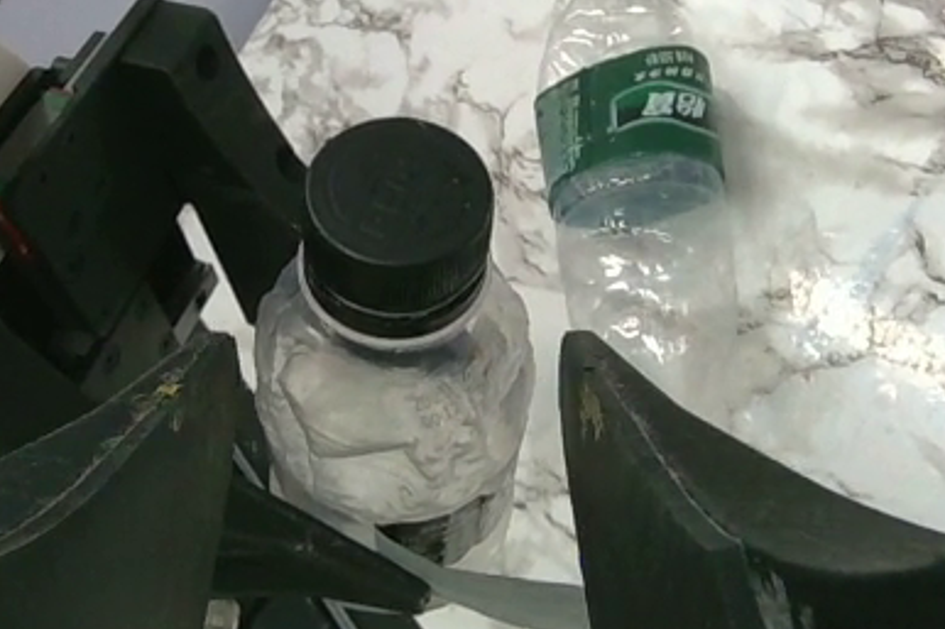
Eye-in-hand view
By my estimate, the black cap at <397, 236> is 0.142 metres from the camera.
The straight-line distance between the green label at <637, 104> and the black cap at <397, 236> is 0.258 metres.
To fit around the black cap at <397, 236>, the fingers should spread 0.027 metres.
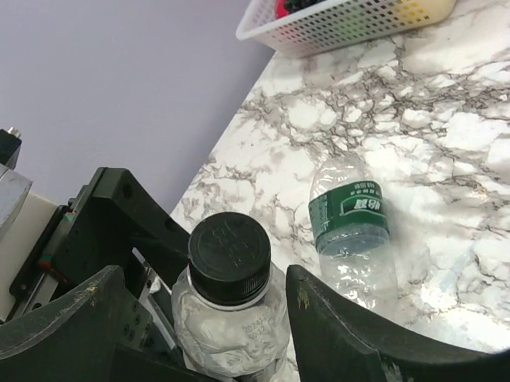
By my estimate, the black cap at <229, 246> is 0.140 metres from the camera.
The straight-line distance between the dark label at <351, 204> and the black cap at <229, 246> is 0.274 metres.
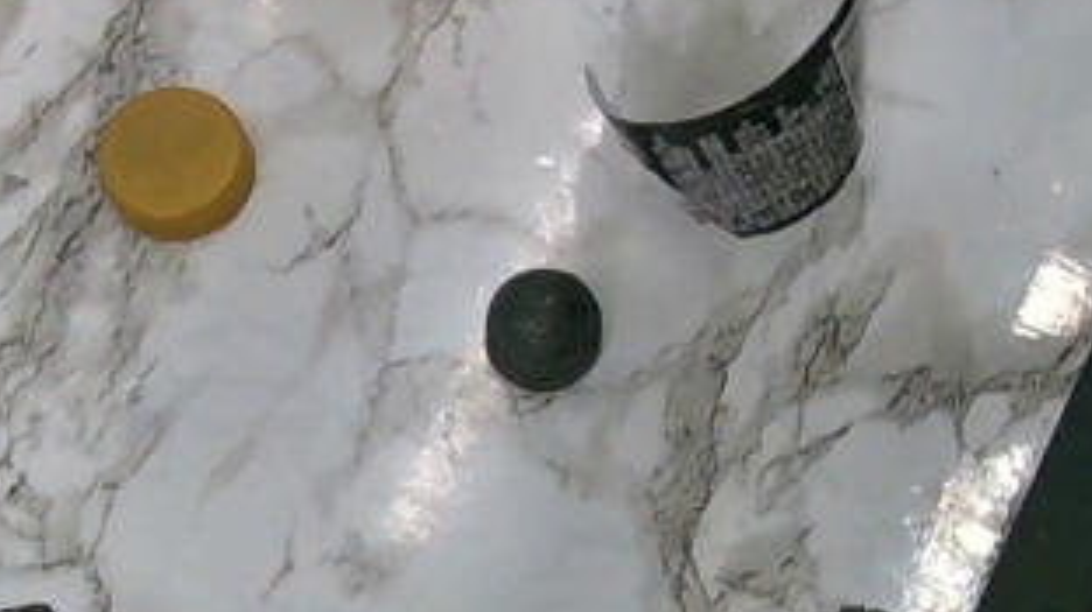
By my estimate, the black cap at <547, 330> is 0.344 metres from the camera.
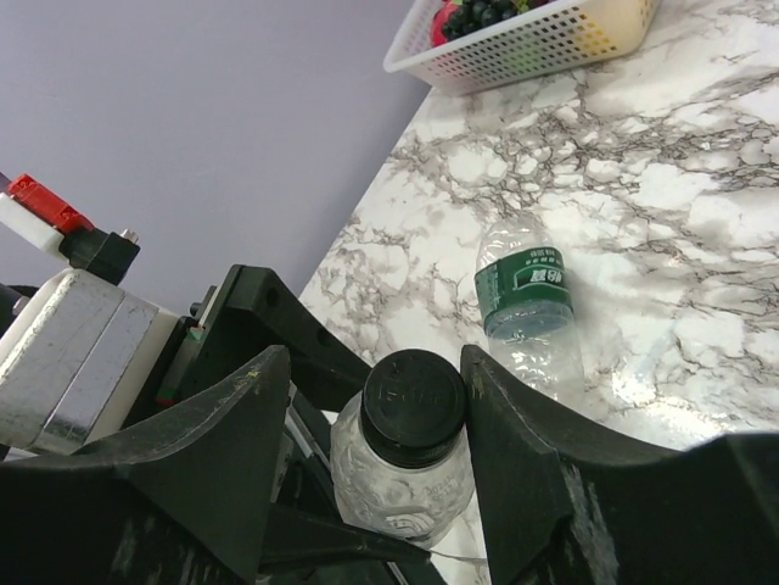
By my estimate, the dark label at <531, 274> is 0.378 metres from the camera.
